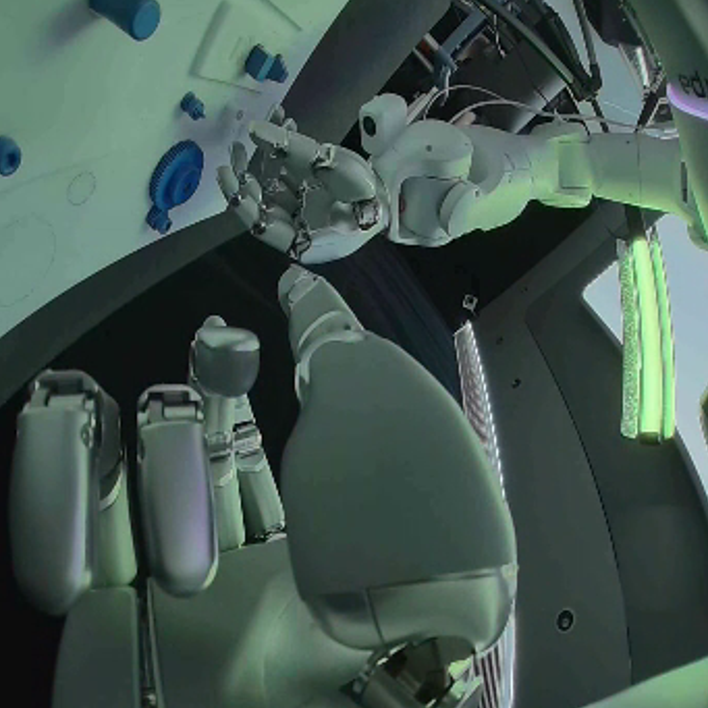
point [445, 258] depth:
270.8 centimeters
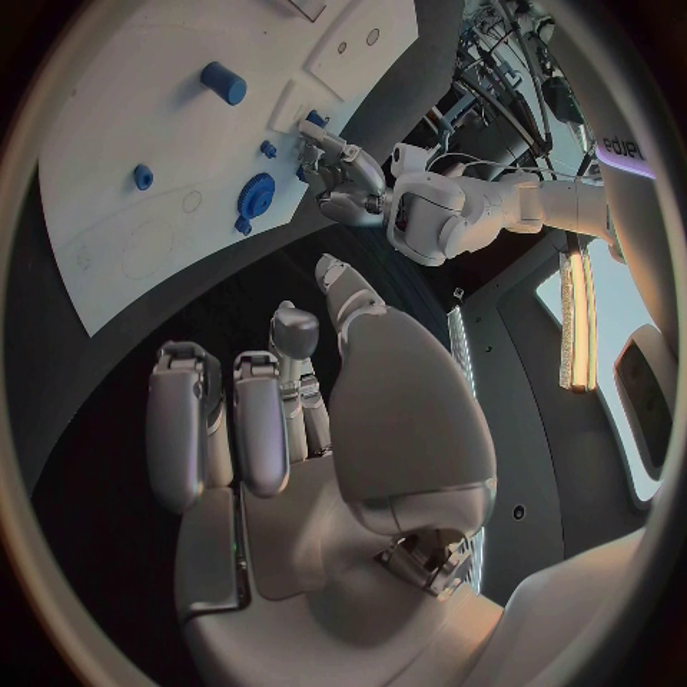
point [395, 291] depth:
169.6 centimeters
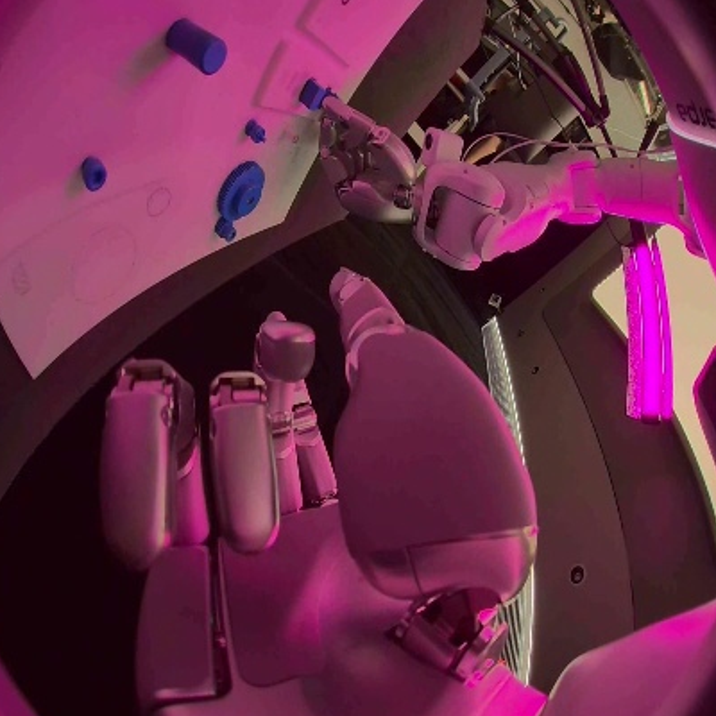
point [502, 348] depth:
220.4 centimeters
